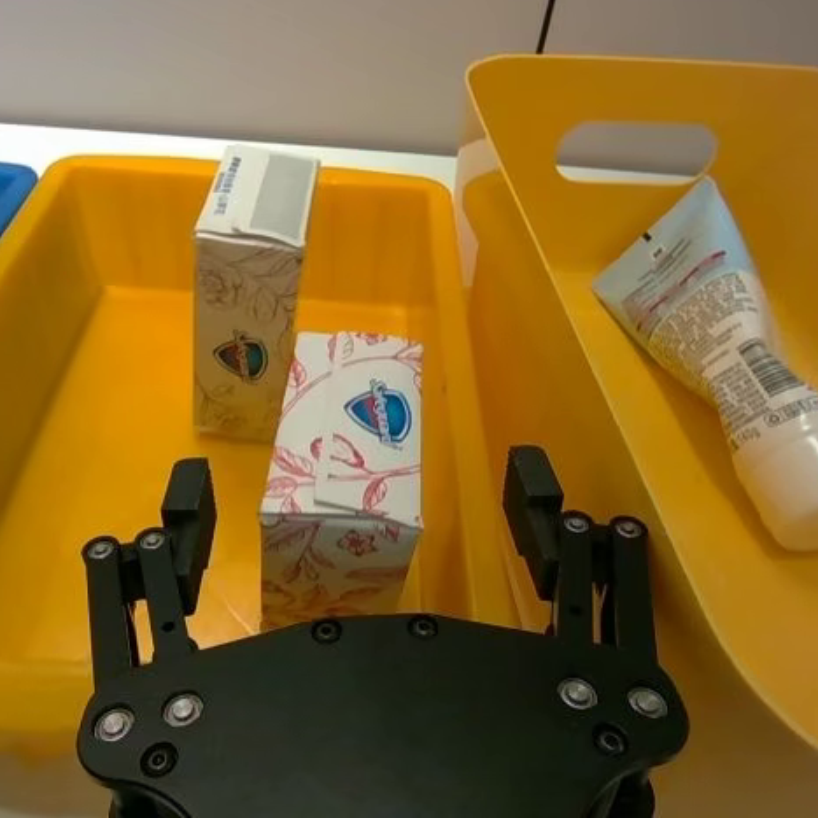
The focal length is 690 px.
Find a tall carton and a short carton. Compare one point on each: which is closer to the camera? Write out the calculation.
Tall carton: at (249, 293), depth ≈ 22.5 cm
Short carton: at (344, 456), depth ≈ 14.9 cm
Depths: 14.9 < 22.5
Answer: short carton
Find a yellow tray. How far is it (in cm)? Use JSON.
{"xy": [44, 417], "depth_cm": 28.5}
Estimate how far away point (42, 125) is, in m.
0.471
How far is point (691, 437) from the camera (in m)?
0.301
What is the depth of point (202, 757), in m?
0.095
